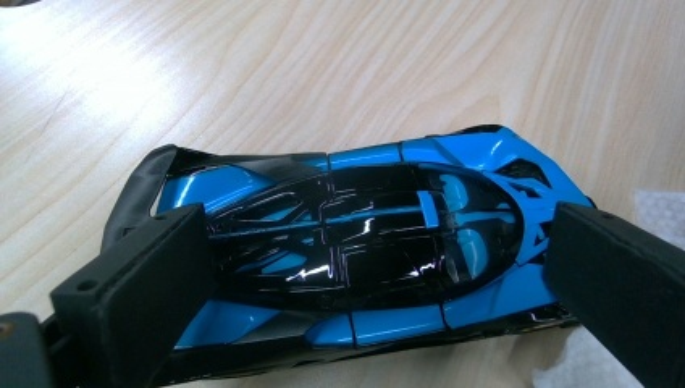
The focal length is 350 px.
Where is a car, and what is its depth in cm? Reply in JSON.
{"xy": [378, 241], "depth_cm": 9.5}
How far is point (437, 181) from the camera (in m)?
0.112
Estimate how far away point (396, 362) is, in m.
0.110
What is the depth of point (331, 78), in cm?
17.1
